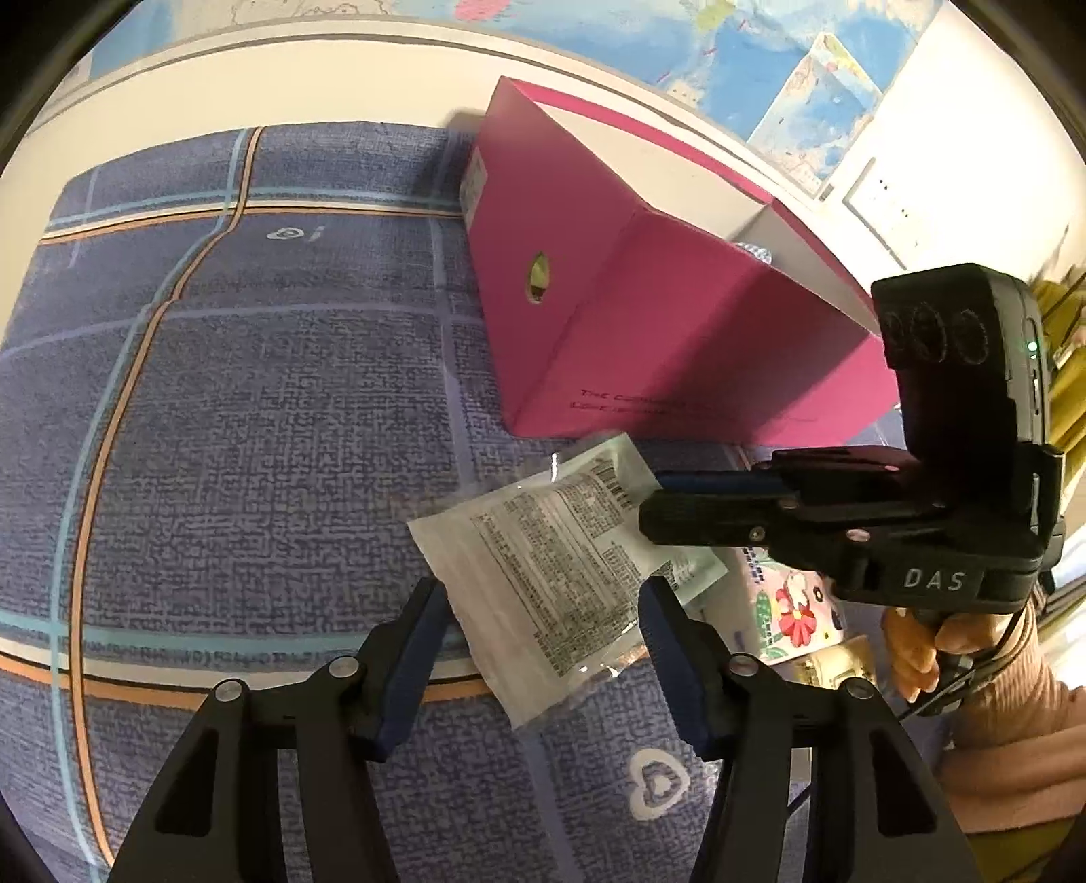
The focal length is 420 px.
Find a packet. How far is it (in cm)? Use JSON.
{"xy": [544, 562], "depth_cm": 13.3}
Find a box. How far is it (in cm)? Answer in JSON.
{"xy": [628, 311], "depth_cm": 11.8}
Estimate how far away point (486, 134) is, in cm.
20.0
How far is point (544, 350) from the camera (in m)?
0.14
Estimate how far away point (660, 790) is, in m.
0.11
